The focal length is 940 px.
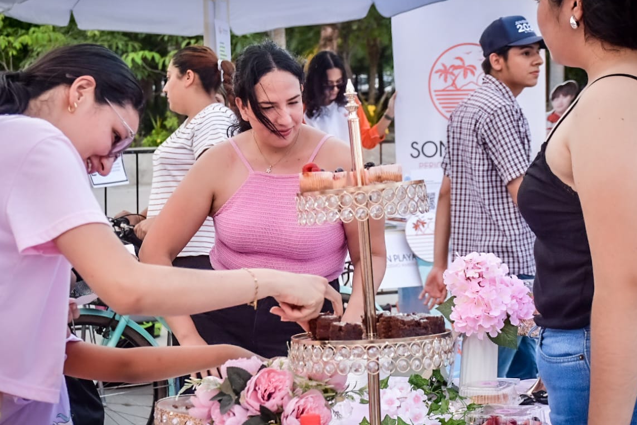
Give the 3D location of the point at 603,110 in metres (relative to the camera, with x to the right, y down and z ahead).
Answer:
(0.47, -0.17, 1.53)

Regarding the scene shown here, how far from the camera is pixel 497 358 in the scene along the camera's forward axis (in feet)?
9.47

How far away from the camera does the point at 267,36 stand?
13.2 m

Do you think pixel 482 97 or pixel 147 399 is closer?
pixel 482 97

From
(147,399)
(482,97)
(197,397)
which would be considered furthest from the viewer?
(147,399)

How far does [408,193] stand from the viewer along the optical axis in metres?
1.64

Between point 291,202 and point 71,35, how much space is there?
1347cm

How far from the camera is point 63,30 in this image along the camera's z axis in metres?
16.0

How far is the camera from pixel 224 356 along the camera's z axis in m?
2.01

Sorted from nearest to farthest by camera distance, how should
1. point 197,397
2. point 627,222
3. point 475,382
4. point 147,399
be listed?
point 627,222
point 197,397
point 475,382
point 147,399

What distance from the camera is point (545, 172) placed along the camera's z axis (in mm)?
1642

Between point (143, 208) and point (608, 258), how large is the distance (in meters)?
9.45

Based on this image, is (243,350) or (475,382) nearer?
(243,350)

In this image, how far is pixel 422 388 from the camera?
246 cm

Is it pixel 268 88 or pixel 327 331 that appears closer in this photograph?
pixel 327 331

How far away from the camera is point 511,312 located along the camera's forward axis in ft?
8.75

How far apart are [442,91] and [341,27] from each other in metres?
11.6

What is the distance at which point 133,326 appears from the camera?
187 inches

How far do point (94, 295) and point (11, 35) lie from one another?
12986 millimetres

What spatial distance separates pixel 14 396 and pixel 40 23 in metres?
4.86

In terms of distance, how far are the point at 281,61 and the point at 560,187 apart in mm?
1543

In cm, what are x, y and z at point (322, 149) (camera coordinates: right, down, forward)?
(1, -21, 305)

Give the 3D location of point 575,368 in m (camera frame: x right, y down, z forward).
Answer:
(0.45, 0.27, 1.63)
